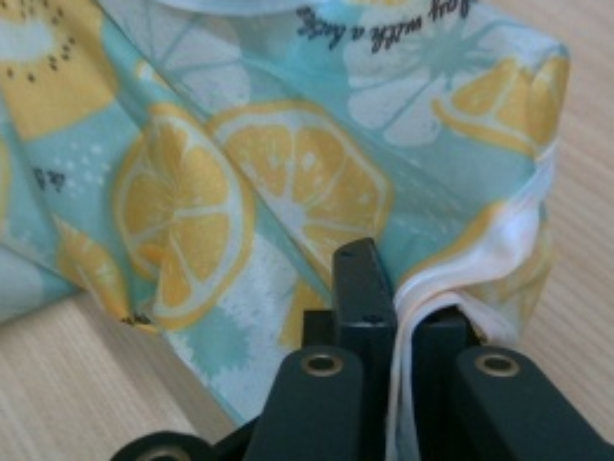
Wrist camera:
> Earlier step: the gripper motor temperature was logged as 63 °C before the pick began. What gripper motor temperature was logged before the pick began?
The logged gripper motor temperature was 63 °C.
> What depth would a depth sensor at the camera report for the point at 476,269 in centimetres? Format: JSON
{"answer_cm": 8.7}
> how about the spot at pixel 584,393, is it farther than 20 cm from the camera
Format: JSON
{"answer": false}
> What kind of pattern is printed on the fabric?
The fabric has a print of yellow citrus slices on a teal and white background.
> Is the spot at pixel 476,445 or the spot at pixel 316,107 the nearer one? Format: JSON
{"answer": "spot at pixel 476,445"}
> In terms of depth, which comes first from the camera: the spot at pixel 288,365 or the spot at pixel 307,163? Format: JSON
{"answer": "spot at pixel 288,365"}
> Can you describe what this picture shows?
A black gripper is pinching the pale edge of a colorful printed cloth item lying on a light wood-grain surface.
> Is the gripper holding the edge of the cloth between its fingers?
Yes, it is.
